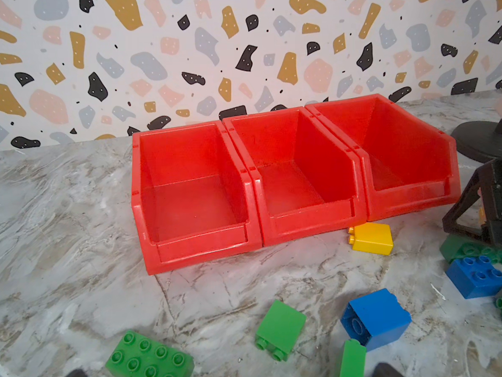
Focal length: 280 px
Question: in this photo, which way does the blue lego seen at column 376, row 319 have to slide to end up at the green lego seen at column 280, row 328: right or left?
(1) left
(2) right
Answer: (1) left

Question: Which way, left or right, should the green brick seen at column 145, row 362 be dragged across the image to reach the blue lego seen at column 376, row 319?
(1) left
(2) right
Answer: (2) right

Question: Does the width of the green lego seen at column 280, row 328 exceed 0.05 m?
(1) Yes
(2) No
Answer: (2) No

